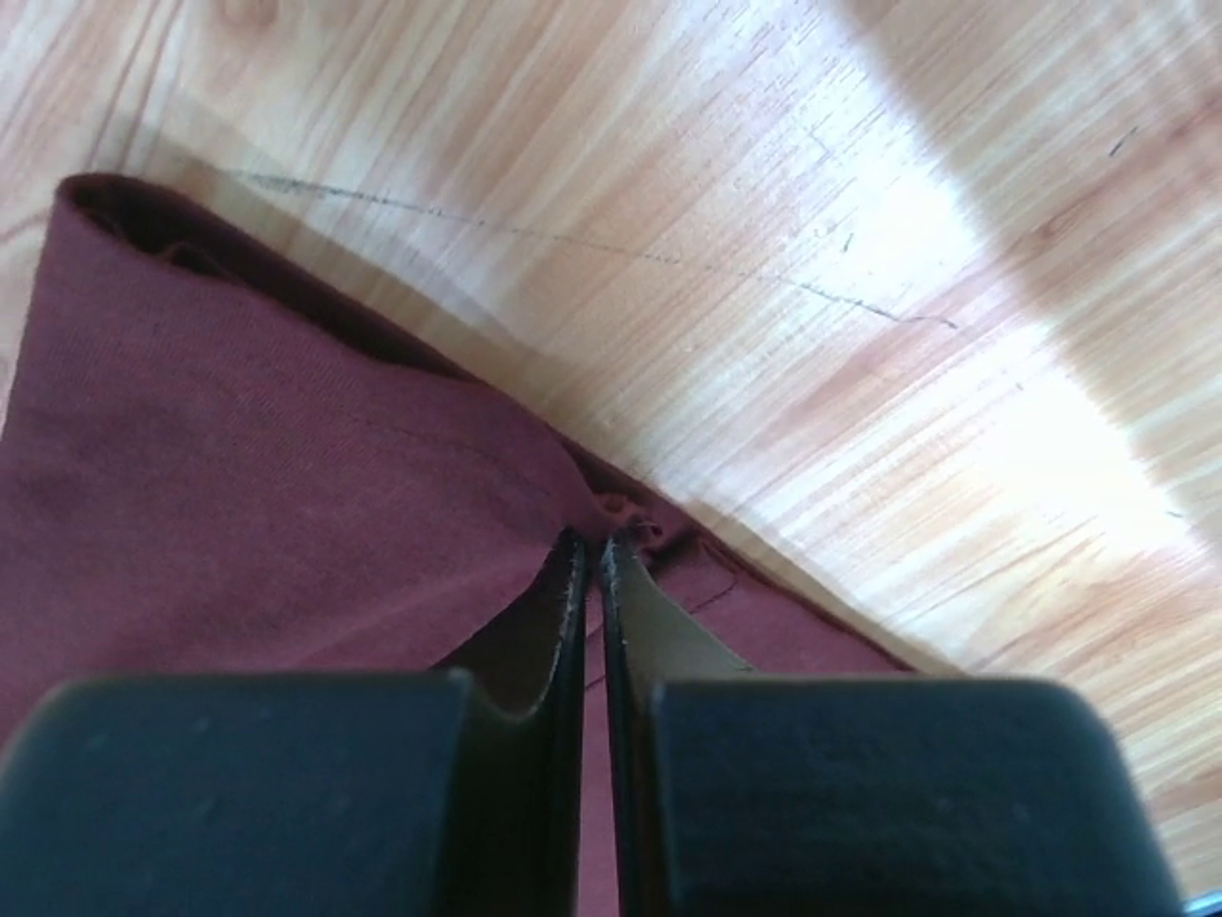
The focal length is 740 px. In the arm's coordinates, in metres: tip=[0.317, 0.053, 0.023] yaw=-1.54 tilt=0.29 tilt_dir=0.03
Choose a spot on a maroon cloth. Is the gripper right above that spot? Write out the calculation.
Maroon cloth: at (252, 482)
Going straight down, the gripper lands at: (597, 529)
Offset right in the picture: about -0.070 m
Offset up in the picture: about 0.014 m
Picture right, in the arm's axes = (cos(yaw), sin(yaw)) = (cos(-1.54), sin(-1.54)) = (0.031, -1.000)
Picture up, in the arm's axes = (-sin(yaw), cos(yaw)) = (1.000, 0.031)
Move = offset right * picture right + offset up * picture up = -0.070 * (0.031, -1.000) + 0.014 * (1.000, 0.031) = (0.012, 0.070) m
Target = tip + move = (0.317, 0.053) + (0.012, 0.070) = (0.329, 0.123) m
Distance to move = sqrt(0.012^2 + 0.070^2) = 0.071 m
Lined up (within 0.02 m)? 0.071 >= 0.02, so no
